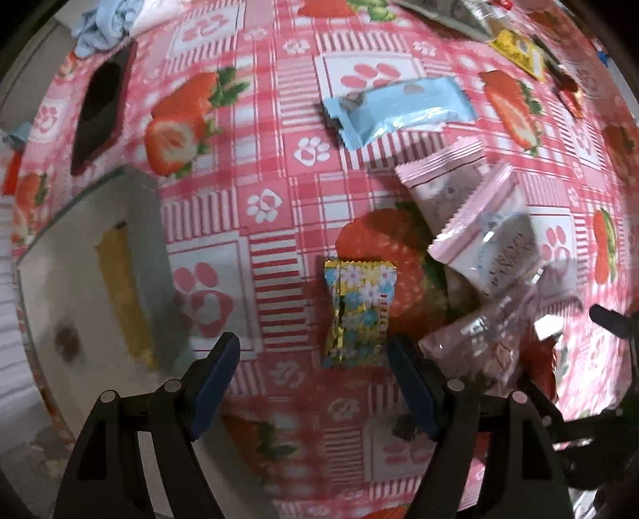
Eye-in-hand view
The camera sees the spot at [332, 244] at a depth of 12.4 cm.
The camera is separated from the spot at [189, 161] by 12.7 cm.
From the lens, the spot at [248, 461] is about 13.7 cm away.
Relative to the camera, the spot at [431, 339] sits at a depth of 10.9 cm.
From the spot at [332, 244] to the spot at [362, 423] it is 11.0 cm.
The camera is separated from the spot at [362, 423] by 12.9 cm.
Between the spot at [493, 208] and the spot at [248, 461], the distance is 21.5 cm.
